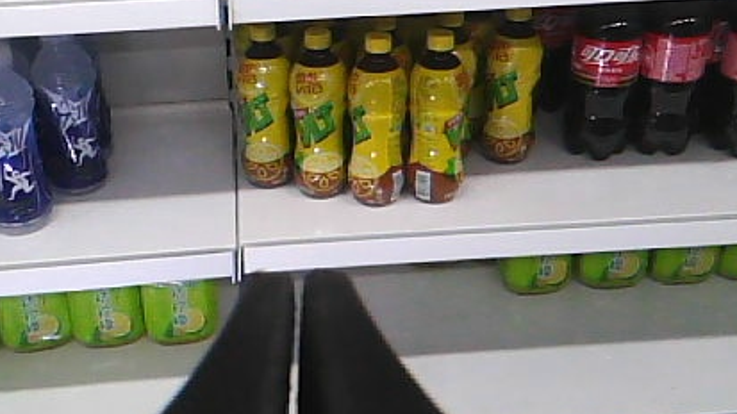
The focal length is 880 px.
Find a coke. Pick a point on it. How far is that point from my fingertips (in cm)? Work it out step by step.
Where the fingertips would meet: at (298, 337), depth ≈ 12.0 cm
Coke: at (607, 41), depth ≈ 103.7 cm
Forward = object depth - fingertip depth = 103.7 - 12.0 = 91.7 cm
Right of the fingertips ≈ 36.2 cm
Down from the fingertips ≈ -11.9 cm
Straight-line distance = sqrt(forward^2 + right^2 + down^2) = sqrt(91.7^2 + 36.2^2 + (-11.9)^2) = 99.3 cm
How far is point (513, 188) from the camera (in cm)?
105.2
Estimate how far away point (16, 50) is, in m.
0.987
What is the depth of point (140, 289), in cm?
117.8
